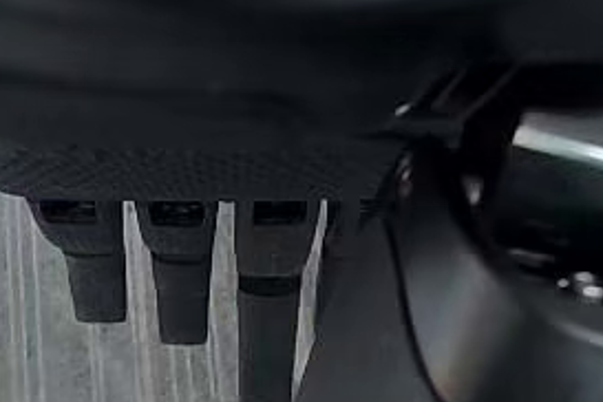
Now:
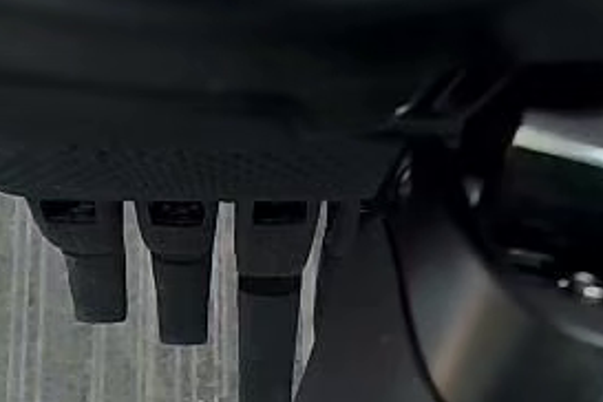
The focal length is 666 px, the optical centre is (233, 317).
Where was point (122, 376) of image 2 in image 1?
out of view
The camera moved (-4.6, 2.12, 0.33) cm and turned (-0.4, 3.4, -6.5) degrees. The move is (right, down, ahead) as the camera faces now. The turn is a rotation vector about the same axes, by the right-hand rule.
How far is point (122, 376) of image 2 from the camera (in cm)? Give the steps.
Match in image 1: out of view, so can't triangulate
Estimated depth ≈ 61.3 cm
